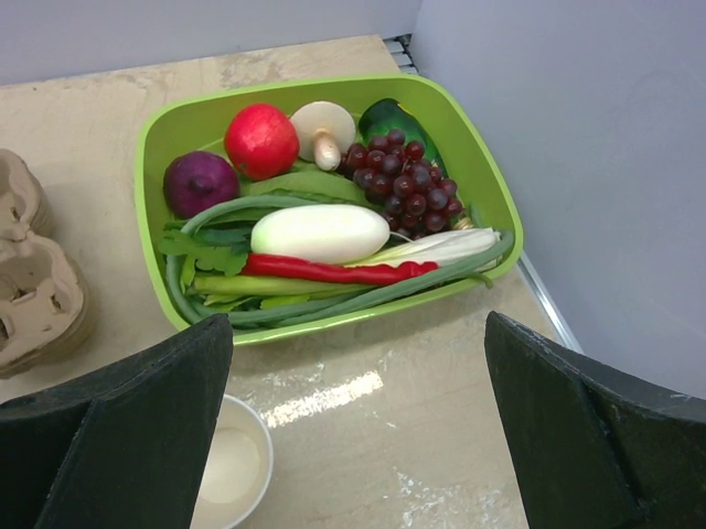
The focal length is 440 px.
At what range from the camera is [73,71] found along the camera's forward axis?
53.8cm

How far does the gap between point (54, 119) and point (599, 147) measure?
61.2 cm

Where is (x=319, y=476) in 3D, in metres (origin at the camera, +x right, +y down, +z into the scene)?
(-0.038, 0.184, 0.387)

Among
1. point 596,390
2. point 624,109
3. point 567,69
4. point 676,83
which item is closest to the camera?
point 596,390

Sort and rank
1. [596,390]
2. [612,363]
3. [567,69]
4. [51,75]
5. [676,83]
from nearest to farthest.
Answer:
1. [596,390]
2. [676,83]
3. [567,69]
4. [612,363]
5. [51,75]

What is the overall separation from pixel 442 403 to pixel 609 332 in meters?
0.209

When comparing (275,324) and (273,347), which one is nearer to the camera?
(275,324)

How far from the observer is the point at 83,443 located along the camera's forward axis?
0.069 m

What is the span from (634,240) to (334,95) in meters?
0.353

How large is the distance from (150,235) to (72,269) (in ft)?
0.224

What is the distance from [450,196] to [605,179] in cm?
16.0

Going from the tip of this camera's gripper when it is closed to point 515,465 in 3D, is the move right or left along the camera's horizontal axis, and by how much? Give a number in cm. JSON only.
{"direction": "right", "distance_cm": 4.4}

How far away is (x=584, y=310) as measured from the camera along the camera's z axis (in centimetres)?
50.4

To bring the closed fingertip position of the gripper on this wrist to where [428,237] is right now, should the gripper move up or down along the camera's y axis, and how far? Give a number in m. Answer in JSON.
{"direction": "up", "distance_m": 0.051}

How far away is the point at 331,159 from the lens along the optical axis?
47.1 cm

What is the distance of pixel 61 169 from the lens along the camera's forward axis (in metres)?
0.483

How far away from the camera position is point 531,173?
528 millimetres

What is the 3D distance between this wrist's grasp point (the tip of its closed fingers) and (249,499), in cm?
22.9

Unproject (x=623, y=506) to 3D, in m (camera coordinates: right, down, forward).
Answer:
(0.043, 0.039, 0.071)

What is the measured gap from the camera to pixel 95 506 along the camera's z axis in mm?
73

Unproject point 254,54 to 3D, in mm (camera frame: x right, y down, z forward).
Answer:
(-151, -305, 605)

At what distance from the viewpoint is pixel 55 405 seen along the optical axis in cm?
7.1

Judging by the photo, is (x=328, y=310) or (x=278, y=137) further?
(x=278, y=137)

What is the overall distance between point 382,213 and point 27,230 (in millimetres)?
319

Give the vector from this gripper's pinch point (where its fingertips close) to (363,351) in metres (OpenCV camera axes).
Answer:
(0.003, 0.064, 0.294)

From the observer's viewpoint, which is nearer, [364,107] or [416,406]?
[416,406]

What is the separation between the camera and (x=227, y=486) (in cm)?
36.5
